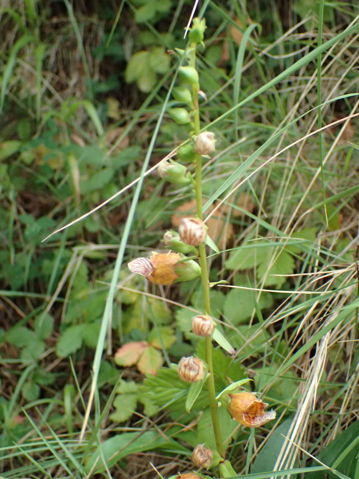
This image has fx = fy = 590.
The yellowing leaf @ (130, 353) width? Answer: Side to side, the width of the yellowing leaf @ (130, 353) is about 16 millimeters.
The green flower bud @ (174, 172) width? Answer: Side to side, the width of the green flower bud @ (174, 172) is about 10 millimeters.
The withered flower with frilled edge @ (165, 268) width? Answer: Side to side, the width of the withered flower with frilled edge @ (165, 268) is about 16 millimeters.
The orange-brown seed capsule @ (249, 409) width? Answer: Side to side, the width of the orange-brown seed capsule @ (249, 409) is about 14 millimeters.
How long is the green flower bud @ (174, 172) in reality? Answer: The physical length of the green flower bud @ (174, 172) comes to roughly 17 millimeters.
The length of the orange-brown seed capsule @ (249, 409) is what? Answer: Along its longest axis, the orange-brown seed capsule @ (249, 409) measures 23 millimeters.
